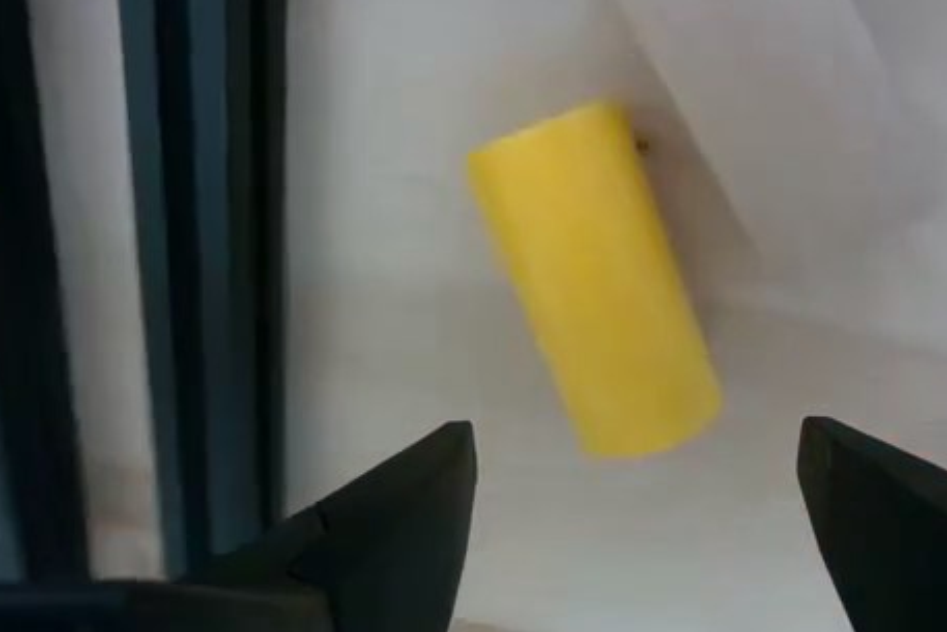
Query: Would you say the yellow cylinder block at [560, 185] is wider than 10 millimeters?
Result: yep
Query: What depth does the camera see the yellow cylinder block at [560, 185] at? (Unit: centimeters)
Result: 11.4 centimeters
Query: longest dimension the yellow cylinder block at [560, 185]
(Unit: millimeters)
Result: 62 millimeters
